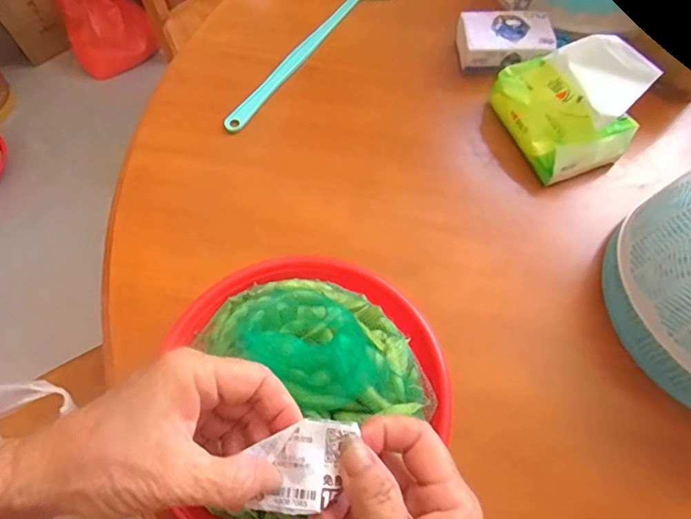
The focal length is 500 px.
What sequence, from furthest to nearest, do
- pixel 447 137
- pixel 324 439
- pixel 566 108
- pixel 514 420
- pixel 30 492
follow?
pixel 447 137
pixel 566 108
pixel 514 420
pixel 324 439
pixel 30 492

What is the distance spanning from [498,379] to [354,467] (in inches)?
11.21

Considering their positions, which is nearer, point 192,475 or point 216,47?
point 192,475

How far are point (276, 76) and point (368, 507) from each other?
528 mm

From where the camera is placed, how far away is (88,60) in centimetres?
158.4

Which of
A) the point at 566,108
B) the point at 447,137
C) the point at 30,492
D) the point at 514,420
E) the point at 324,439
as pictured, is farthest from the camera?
the point at 447,137

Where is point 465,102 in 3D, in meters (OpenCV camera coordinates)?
(0.147, -0.192, 0.614)

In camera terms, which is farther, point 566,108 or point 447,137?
point 447,137

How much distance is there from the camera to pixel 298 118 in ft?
1.974

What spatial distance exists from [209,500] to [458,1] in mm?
694

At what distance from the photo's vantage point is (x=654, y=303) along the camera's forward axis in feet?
1.413

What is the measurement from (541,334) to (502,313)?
0.042 m

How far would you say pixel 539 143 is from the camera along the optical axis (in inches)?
21.17

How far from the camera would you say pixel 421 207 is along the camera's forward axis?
0.552 metres

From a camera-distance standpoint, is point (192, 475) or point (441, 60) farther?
point (441, 60)

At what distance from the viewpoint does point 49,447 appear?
0.679 ft

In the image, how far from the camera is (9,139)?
5.060 feet

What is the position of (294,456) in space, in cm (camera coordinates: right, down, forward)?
(-2.5, 9.6, 24.5)

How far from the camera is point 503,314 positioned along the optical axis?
0.506 meters

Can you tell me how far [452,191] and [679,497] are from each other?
351mm

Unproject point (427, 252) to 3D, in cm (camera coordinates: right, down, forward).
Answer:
(8.7, -0.7, 53.1)

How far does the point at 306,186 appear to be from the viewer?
22.28 inches

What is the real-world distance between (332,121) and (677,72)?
40.6cm
